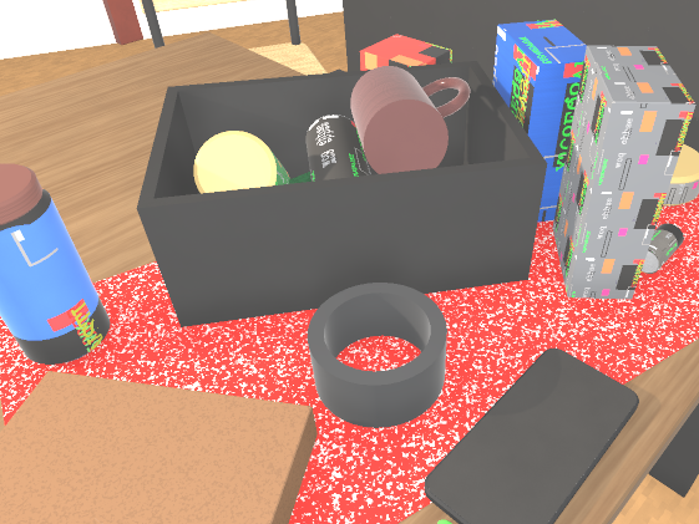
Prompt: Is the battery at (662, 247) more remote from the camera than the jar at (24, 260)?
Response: Yes

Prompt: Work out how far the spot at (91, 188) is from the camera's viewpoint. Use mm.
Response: 688

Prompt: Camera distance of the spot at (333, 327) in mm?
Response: 455

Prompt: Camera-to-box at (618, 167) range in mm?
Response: 417

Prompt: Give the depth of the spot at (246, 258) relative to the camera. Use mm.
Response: 475

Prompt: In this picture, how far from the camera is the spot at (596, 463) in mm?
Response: 379

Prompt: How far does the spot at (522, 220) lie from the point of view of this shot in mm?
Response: 482

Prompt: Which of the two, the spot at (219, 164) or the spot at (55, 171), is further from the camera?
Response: spot at (55, 171)

